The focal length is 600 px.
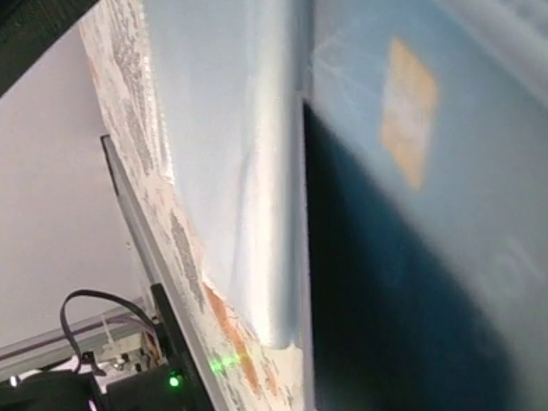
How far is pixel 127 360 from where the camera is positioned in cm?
72.8

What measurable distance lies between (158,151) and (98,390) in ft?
0.75

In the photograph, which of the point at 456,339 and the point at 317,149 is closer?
the point at 456,339

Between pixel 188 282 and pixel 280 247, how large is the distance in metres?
0.26

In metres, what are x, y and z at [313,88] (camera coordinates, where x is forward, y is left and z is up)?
(0.077, -0.005, 0.015)

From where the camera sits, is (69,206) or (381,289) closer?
(381,289)

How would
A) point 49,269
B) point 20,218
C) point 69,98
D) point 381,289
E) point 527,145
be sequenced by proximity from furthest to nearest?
1. point 49,269
2. point 20,218
3. point 69,98
4. point 381,289
5. point 527,145

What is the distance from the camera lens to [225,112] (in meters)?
0.10

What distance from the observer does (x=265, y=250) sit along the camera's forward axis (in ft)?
0.32

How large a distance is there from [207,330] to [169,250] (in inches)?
2.79

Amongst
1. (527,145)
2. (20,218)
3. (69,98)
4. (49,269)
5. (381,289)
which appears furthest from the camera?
(49,269)

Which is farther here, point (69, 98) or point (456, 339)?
point (69, 98)

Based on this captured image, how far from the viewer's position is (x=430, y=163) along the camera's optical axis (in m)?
0.06

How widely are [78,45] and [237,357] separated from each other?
424 millimetres

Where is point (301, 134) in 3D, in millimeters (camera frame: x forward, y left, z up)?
(86, -4, 10)

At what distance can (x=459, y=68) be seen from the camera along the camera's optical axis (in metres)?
0.05

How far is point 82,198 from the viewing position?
2.305 ft

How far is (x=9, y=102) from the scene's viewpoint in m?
0.59

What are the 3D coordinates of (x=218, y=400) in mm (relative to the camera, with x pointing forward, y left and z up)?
(399, 38, -132)

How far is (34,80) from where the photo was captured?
23.22 inches

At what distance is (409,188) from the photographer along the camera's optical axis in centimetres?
5.9

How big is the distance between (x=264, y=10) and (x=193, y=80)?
0.04 metres
